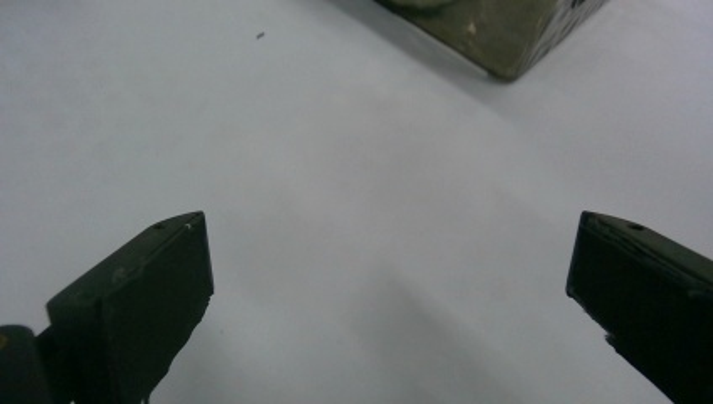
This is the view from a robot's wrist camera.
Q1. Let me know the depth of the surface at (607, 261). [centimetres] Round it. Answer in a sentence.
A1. From the viewpoint of this photo, the surface at (607, 261) is 8 cm away.

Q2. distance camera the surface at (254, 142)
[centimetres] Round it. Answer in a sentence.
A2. Relative to the camera, the surface at (254, 142) sits at a depth of 18 cm.

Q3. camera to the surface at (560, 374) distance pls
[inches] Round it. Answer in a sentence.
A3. Along the camera's viewing axis, the surface at (560, 374) is 5 in out.

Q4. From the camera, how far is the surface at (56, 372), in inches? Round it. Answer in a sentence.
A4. The camera sees the surface at (56, 372) at a depth of 2 in.

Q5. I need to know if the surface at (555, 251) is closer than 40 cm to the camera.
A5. yes

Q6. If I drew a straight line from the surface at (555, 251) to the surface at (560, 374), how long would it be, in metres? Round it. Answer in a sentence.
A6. From the surface at (555, 251) to the surface at (560, 374) it is 0.05 m.

